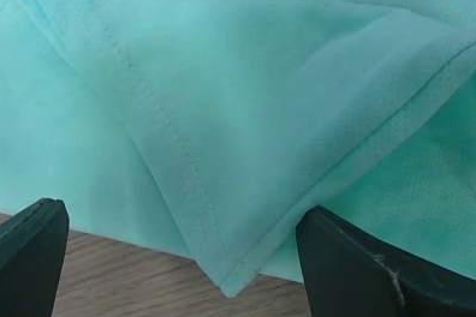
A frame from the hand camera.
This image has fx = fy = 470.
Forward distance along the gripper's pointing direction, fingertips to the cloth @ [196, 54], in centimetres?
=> Still 6.1 centimetres.
